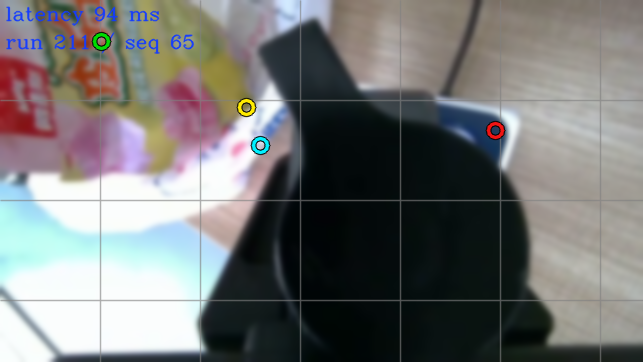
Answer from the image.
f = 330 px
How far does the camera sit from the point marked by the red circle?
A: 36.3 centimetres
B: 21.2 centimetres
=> B
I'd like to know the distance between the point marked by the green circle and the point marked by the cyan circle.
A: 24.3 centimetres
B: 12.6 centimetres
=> B
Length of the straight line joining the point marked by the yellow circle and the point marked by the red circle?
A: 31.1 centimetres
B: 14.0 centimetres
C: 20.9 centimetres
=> C
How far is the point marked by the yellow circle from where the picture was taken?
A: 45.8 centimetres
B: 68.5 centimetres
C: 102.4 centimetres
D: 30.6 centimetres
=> D
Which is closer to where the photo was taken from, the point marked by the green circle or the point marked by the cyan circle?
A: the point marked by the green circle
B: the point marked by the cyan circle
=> A
